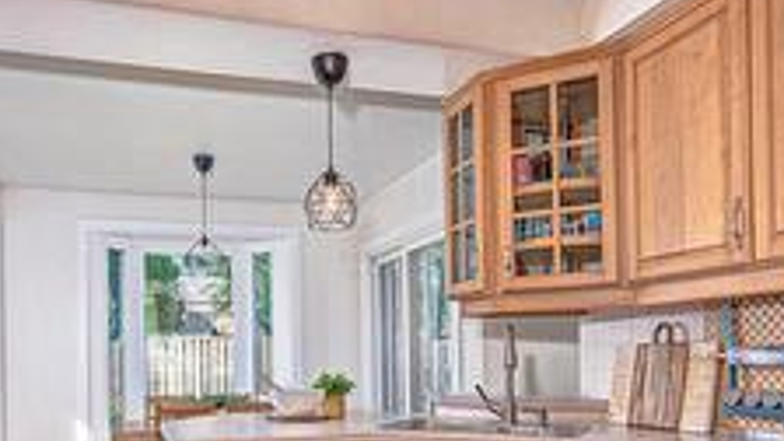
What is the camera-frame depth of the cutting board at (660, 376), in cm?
242.8
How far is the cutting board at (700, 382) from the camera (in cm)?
227.1
